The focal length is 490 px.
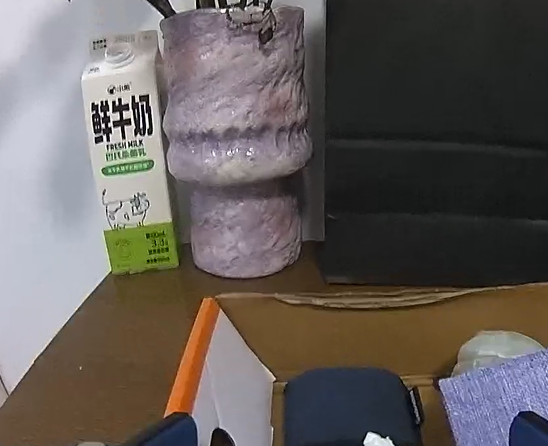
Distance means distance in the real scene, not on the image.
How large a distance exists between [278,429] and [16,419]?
190mm

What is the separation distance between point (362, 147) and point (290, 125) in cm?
6.5

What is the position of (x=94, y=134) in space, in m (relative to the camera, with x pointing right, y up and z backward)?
(-0.170, 0.087, -0.440)

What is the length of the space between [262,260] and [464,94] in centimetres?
22.9

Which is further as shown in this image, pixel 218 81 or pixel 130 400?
pixel 218 81

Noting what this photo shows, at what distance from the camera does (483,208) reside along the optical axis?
1.290 ft

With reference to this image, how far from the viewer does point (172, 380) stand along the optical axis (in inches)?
12.78

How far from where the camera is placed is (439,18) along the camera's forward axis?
13.87 inches

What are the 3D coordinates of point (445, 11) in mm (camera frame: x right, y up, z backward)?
(127, 172, -349)

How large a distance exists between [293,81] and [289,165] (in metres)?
0.07

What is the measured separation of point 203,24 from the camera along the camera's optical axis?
1.204 feet

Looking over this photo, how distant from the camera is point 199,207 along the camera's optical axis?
453 mm

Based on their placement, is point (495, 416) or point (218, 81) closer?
point (495, 416)

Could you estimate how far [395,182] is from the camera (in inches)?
15.78

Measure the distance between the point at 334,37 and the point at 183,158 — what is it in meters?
0.16

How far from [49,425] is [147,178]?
246mm

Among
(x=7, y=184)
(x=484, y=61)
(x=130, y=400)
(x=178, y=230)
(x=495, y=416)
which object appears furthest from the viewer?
(x=7, y=184)

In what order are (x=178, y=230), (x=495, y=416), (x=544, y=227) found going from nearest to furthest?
(x=495, y=416) → (x=544, y=227) → (x=178, y=230)

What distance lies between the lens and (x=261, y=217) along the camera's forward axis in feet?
1.44

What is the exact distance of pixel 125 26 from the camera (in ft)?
1.66

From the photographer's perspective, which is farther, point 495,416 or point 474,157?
point 474,157

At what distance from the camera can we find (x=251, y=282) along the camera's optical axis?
0.45 metres

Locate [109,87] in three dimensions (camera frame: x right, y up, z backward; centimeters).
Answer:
(-15.4, 12.6, -42.7)
